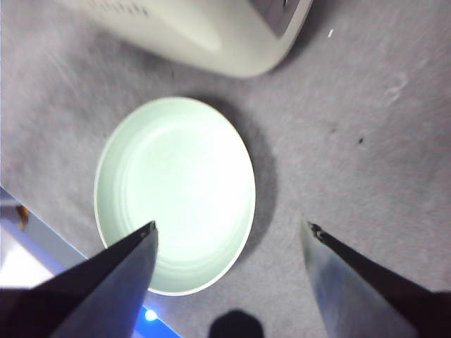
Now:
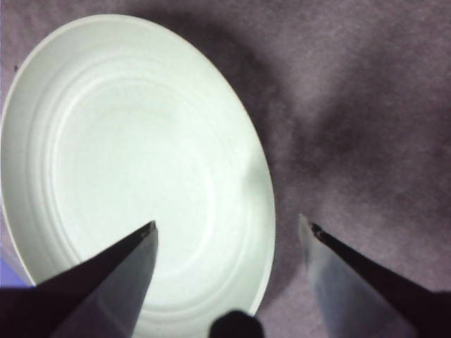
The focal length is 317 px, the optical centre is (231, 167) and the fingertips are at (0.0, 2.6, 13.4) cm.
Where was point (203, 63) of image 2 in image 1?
[224, 121]
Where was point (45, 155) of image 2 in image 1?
[122, 181]
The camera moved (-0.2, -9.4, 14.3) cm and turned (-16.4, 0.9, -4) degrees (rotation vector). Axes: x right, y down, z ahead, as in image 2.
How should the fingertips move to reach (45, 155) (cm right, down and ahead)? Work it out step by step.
In image 1: (122, 181)
Lens distortion: small
Corrected for the turn = (122, 181) rotated by (16.4, -0.9, 4) degrees = (115, 80)
Parallax in y = 80 − 155 = -75 px
Pixels from centre = 80 − 167 = -87 px
Depth = (focal length × move down − pixels from centre × move ahead) / parallax = (317 × (-9.4) − (-87) × 14.3) / (-75) = (-2979.8 − (-1244.1)) / (-75) = -1735.7 / (-75) = 23.1 cm
Right of the camera = (x − centre x) × depth / focal length = (45 − 231) × 23.1 / 317 = -13.6 cm
Down from the camera = (y − centre y) × depth / focal length = (155 − 167) × 23.1 / 317 = -0.9 cm
From the fingertips = (right, down, depth) − fingertips = (-13.6, -0.9, 23.1) − (0.0, 2.6, 13.4) = (-13.6, -3.5, 9.7) cm
If I closed now, would that point be between the fingertips? no
